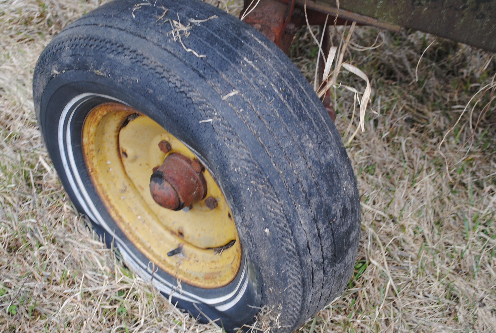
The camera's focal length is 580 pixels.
Can u tell how long the rusty wheel rim seen at x=137, y=210 is
Around 14.9in long.
how wide would u say the rusty red hub cap is
3.3in
how far apart the rusty red hub cap seen at x=177, y=182 and the rusty wheel rim seen at x=137, y=210
About 6.7in, straight-line.
